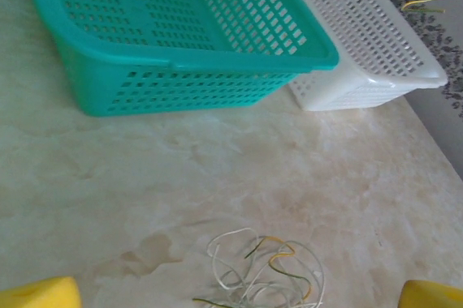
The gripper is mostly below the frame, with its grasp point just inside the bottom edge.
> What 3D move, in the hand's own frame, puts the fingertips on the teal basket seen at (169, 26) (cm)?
To get to the teal basket: 8.3 centimetres to the left, 6.9 centimetres up and 34.9 centimetres forward.
